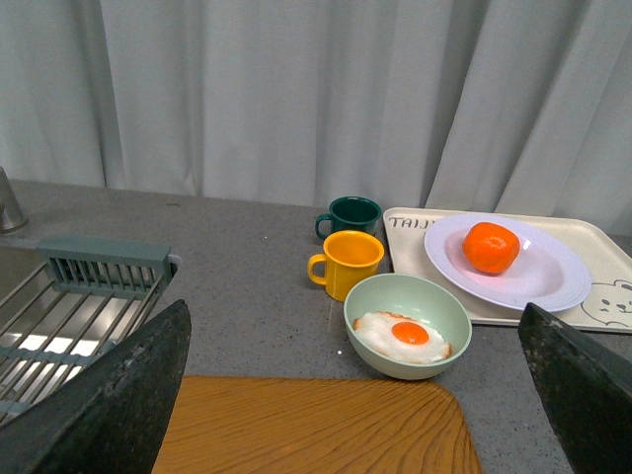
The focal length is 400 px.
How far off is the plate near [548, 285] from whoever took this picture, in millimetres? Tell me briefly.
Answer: The depth is 558 mm.
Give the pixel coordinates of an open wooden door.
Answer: The camera can't see the open wooden door from here.
